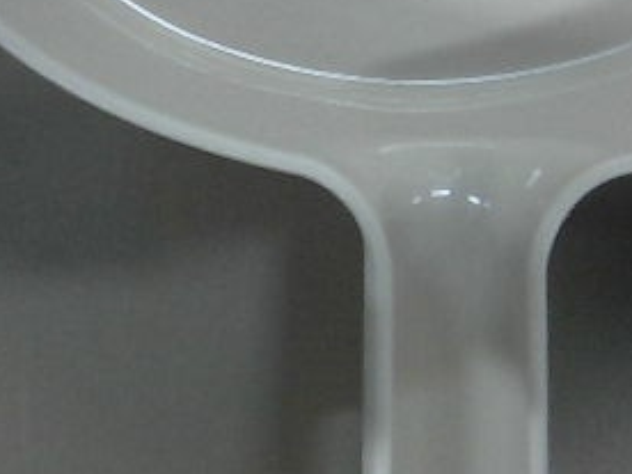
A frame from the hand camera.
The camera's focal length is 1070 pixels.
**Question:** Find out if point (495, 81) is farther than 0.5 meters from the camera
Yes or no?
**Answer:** no

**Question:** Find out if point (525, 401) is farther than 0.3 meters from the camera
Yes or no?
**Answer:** no

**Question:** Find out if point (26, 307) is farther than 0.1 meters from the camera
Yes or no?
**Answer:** yes

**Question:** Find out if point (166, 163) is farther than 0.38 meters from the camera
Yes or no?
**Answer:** no

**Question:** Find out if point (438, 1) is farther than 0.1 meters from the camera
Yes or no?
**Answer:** yes

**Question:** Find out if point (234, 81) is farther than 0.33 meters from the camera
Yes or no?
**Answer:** no

